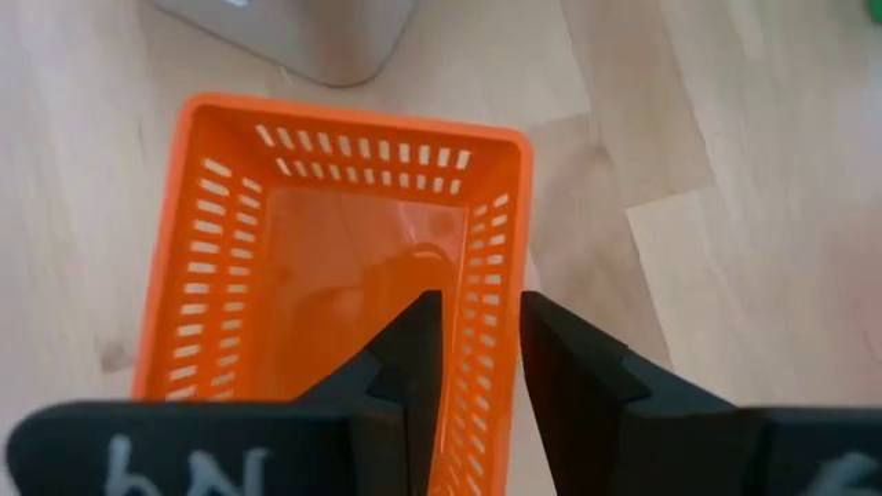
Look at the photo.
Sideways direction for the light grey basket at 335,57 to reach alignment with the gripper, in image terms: right.
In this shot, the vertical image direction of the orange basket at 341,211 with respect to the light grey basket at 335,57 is down.
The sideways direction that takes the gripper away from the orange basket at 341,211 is right.
